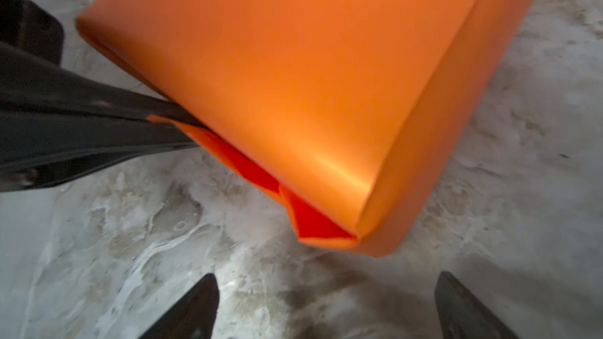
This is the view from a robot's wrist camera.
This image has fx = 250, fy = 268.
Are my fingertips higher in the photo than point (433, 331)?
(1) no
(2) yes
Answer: 2
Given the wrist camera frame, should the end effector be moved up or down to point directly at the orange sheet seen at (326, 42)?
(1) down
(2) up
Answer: 2
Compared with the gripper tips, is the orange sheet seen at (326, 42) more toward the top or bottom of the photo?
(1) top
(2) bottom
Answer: 1
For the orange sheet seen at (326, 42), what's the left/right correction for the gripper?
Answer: left: 0.1 cm
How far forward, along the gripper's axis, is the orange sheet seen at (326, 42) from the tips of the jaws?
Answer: 1.2 cm
